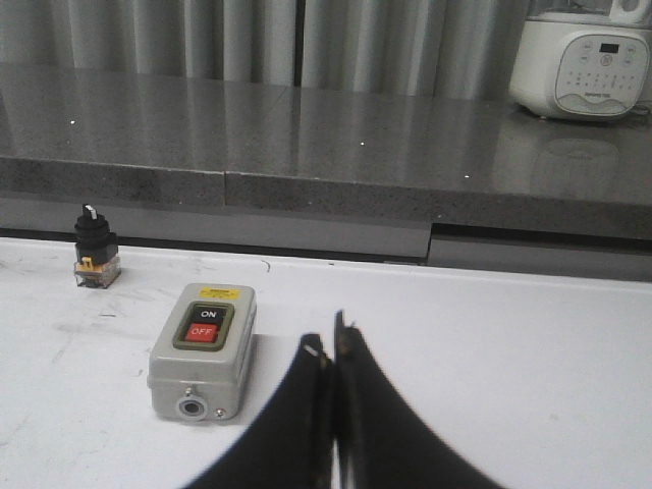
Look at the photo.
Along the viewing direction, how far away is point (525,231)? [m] 0.549 meters
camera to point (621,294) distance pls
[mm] 538 millimeters
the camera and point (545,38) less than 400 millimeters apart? no
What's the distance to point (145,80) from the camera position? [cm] 98.9 centimeters
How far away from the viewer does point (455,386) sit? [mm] 386 millimeters
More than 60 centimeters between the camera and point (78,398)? no
